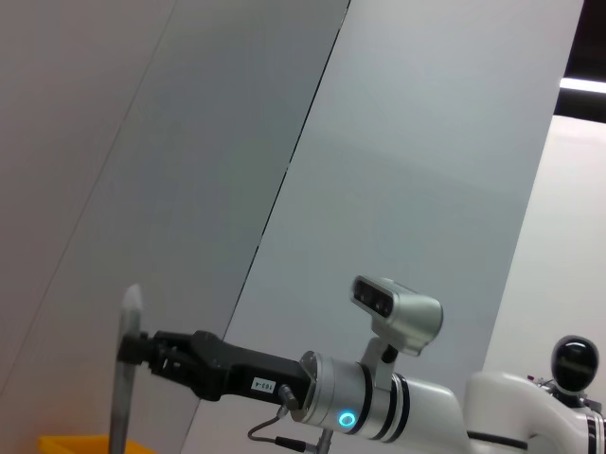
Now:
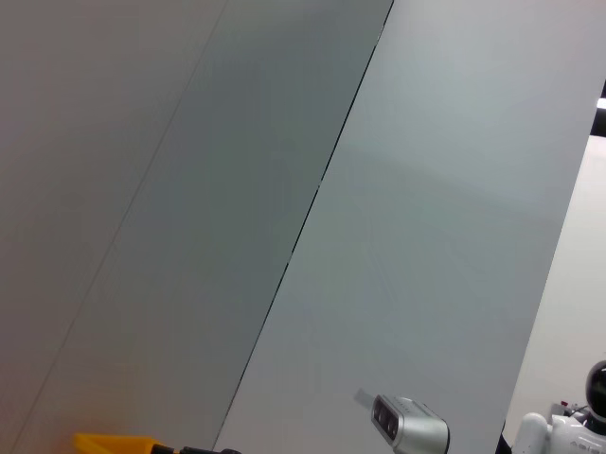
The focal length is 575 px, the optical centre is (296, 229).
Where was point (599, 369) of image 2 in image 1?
[564, 344]
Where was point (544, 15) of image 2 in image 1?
out of view
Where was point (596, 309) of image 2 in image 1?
[559, 286]
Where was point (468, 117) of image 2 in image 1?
[433, 101]
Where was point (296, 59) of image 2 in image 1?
[259, 43]
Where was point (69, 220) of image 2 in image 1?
[23, 218]
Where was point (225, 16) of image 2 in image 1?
[183, 0]
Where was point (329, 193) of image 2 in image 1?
[296, 180]
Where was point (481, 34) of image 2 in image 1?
[445, 16]
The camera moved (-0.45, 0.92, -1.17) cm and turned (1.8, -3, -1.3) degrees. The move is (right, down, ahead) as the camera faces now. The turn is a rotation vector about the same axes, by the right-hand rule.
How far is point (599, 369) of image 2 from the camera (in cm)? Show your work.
Same point in image 1: (564, 344)
Lens distortion: small
With the camera's turn undone = (564, 344) rotated by (-1.8, 3, 1.3) degrees = (601, 373)
Shift in y = 373 - 369 = 4 px, too small to triangulate
Depth ~ 211.1 cm
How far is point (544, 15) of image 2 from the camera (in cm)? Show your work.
Same point in image 1: out of view, so can't triangulate
Depth ~ 102.8 cm
